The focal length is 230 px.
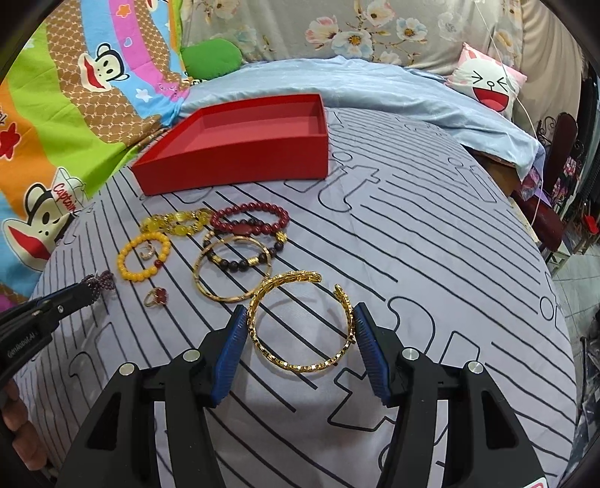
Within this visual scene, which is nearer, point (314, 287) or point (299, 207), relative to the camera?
point (314, 287)

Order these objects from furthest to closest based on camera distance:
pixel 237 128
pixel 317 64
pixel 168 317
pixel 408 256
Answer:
pixel 317 64
pixel 237 128
pixel 408 256
pixel 168 317

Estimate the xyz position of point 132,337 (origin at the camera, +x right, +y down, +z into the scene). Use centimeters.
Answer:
(-12.9, 6.5, 13.4)

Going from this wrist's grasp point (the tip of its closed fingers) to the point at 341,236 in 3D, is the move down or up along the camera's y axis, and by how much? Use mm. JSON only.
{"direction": "up", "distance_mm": 49}

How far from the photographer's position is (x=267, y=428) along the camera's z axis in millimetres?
100

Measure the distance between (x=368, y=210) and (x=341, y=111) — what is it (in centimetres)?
31.6

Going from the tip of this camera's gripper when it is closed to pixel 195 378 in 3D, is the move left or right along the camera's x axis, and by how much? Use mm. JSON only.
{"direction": "left", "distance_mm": 37}

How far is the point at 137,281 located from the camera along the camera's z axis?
0.555 feet

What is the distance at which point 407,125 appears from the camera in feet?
1.171

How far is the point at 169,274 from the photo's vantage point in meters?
0.172

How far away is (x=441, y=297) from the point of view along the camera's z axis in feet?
0.469

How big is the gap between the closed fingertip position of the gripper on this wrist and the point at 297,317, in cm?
1.7

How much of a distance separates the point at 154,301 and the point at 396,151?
327 millimetres

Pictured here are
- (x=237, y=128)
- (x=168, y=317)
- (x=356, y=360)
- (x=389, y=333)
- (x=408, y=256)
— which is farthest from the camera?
(x=237, y=128)

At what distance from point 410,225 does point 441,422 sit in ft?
0.525

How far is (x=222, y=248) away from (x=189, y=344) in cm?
8.4

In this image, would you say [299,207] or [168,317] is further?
[299,207]

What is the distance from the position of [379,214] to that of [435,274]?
0.244 ft

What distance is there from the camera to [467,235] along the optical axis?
177 millimetres

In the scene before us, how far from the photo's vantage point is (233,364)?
0.283 ft

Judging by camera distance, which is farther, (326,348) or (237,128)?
(237,128)

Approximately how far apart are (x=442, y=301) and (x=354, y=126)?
322 mm

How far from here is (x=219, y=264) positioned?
171mm

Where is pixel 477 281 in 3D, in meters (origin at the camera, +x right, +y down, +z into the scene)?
(0.142, 0.023, 0.146)

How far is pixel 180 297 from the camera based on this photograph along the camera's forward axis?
0.158 meters

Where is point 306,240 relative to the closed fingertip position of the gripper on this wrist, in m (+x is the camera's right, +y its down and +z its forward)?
(0.003, -0.046, 0.057)

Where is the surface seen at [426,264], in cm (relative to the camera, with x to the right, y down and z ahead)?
(9.8, 0.9, 16.2)
